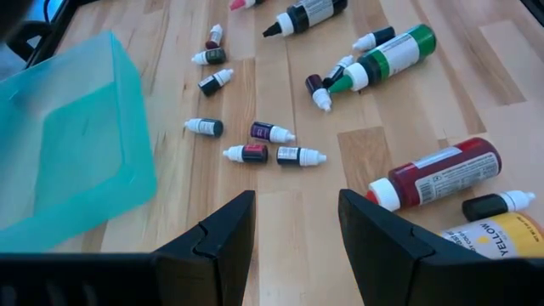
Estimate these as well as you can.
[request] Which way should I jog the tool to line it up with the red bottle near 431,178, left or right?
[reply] right
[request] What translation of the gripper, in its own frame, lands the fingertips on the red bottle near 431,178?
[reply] 4.4 inches to the right, then 1.3 inches down, then 3.9 inches forward
